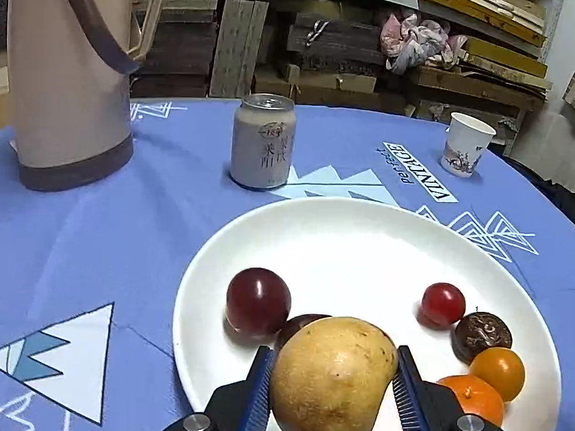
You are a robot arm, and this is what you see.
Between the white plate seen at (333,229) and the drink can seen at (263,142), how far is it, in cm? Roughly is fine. 12 cm
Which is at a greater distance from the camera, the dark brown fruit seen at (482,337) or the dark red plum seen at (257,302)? the dark brown fruit
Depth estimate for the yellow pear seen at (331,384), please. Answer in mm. 93 mm
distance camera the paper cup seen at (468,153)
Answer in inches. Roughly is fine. 19 in
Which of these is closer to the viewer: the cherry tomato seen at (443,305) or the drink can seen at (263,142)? the cherry tomato
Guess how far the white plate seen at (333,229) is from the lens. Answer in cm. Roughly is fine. 30 cm
